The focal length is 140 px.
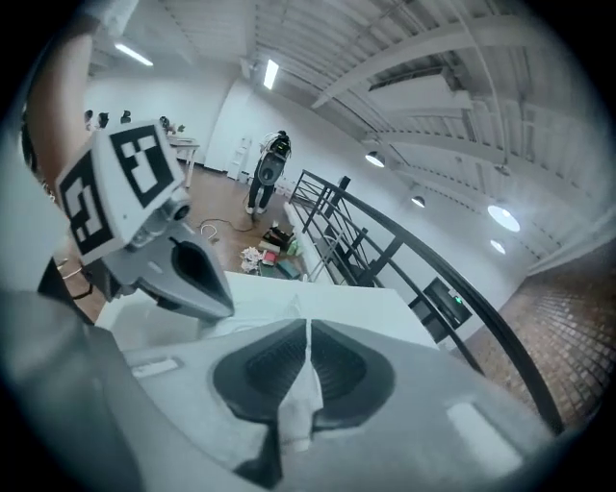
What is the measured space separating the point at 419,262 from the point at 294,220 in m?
5.45

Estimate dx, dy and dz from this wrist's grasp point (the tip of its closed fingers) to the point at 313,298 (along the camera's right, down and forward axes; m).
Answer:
(0.015, 0.058, 0.190)

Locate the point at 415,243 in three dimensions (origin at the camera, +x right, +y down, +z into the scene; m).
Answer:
(0.675, -0.017, 0.806)

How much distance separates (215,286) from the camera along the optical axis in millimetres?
152

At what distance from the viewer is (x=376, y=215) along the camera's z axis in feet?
3.81

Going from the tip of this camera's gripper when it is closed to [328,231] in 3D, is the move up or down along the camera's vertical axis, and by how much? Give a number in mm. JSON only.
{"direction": "up", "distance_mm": 495}

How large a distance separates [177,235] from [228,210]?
2545 mm

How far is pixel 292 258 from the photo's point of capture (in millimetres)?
1936

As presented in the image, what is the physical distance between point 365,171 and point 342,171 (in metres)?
0.91

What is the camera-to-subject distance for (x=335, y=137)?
12.296 feet

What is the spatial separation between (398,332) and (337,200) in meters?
3.69

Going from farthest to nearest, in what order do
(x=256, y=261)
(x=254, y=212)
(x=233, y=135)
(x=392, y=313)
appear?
(x=233, y=135)
(x=254, y=212)
(x=256, y=261)
(x=392, y=313)

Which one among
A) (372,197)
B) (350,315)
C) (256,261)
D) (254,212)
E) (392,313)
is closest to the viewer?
(350,315)

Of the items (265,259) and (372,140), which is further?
(372,140)

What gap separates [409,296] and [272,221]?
597.7cm

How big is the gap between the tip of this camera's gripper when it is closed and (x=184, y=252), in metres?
0.14

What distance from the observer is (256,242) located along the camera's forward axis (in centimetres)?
194.5

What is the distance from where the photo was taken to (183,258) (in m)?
0.13

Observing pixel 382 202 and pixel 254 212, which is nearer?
pixel 254 212

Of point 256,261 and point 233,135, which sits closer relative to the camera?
point 256,261

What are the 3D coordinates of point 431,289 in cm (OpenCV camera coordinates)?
(510.3, 182.0, 487.0)

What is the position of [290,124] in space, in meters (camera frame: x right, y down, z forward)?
(-0.530, -3.363, 3.282)

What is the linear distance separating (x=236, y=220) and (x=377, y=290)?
2.24 metres

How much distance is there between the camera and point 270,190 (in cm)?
232.7

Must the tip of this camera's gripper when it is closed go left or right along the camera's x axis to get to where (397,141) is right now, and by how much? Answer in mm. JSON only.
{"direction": "right", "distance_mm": 2133}

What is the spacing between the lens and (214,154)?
10.374ft

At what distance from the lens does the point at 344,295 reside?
1.158 feet
